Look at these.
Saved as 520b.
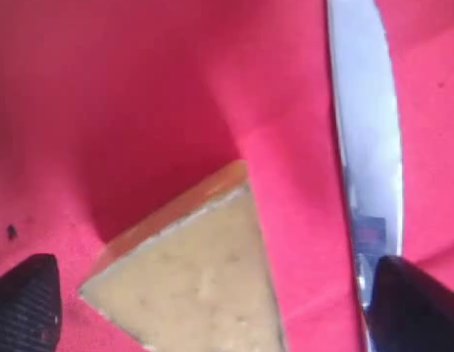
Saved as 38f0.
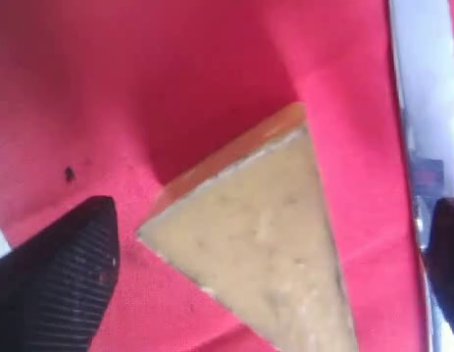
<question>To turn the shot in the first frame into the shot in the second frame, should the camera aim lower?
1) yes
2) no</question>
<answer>1) yes</answer>
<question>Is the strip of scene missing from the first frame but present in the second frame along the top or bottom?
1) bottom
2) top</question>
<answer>1) bottom</answer>
